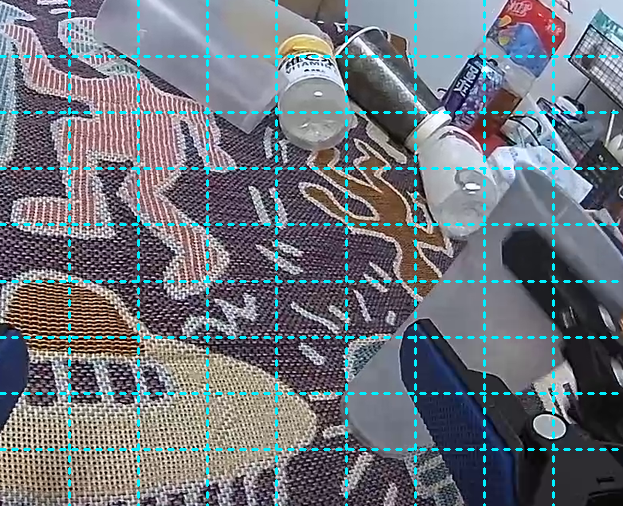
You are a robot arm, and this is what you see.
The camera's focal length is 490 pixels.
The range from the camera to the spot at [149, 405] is 20.6 centimetres.
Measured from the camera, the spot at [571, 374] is 42.1 centimetres away.
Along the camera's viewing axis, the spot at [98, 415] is 18.8 centimetres out.
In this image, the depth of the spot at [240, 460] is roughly 21.4 centimetres.
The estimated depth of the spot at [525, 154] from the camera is 60.6 centimetres.
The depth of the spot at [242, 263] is 29.3 centimetres.
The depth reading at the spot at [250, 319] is 26.6 centimetres.
